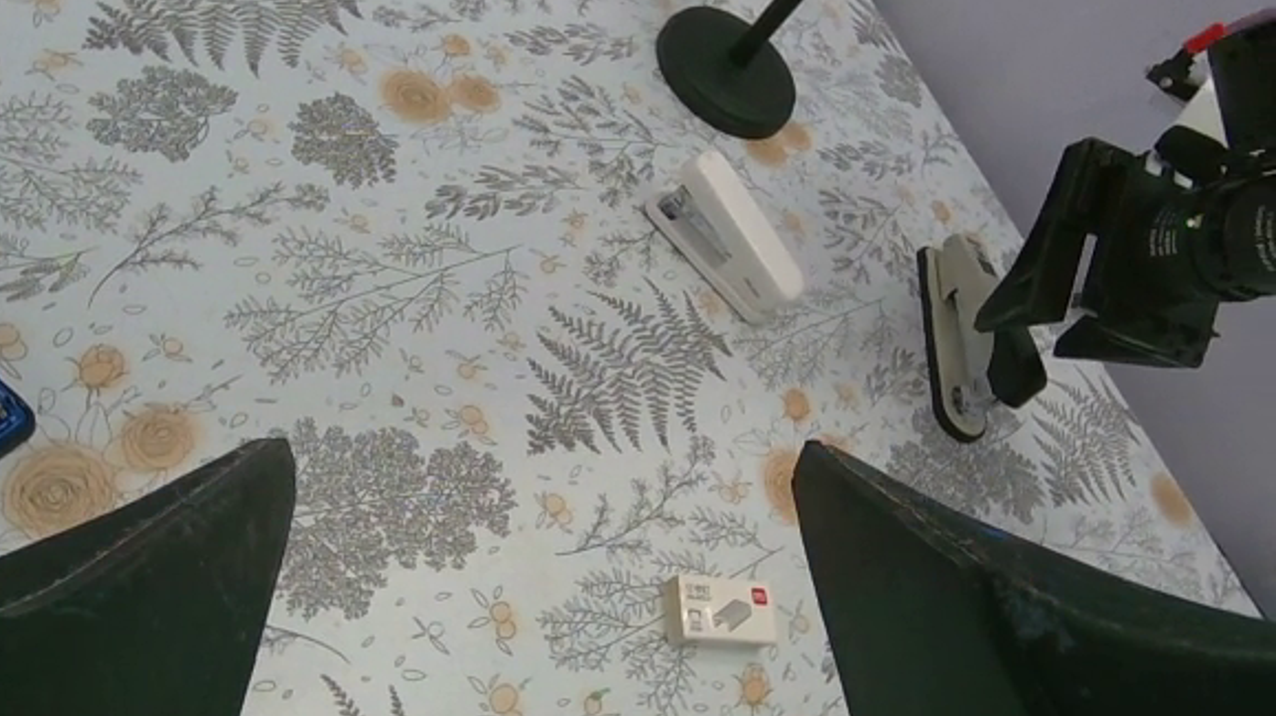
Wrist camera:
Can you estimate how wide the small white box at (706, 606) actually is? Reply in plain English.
Looks like 3.0 cm.

